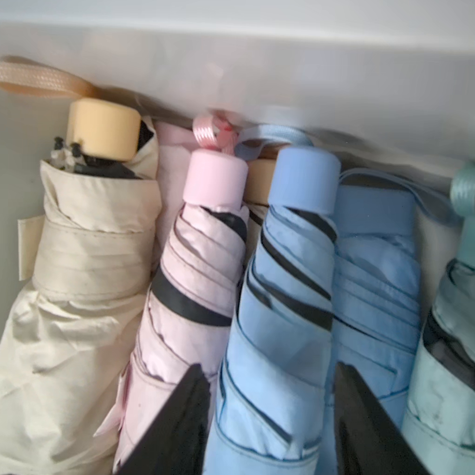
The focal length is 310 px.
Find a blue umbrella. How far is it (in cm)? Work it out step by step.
Pixel: (264, 439)
Opposite edges: (236, 313), (330, 329)
Size in pixels = sqrt((330 - 236)^2 + (329 - 313)^2) = 95 px
True size: about 3.7 cm
Depth = focal length * true size / size in pixels = 310 * 3.7 / 95 = 12.1 cm
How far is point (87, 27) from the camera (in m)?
0.090
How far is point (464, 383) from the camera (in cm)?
12.8
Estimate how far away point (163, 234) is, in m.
0.164
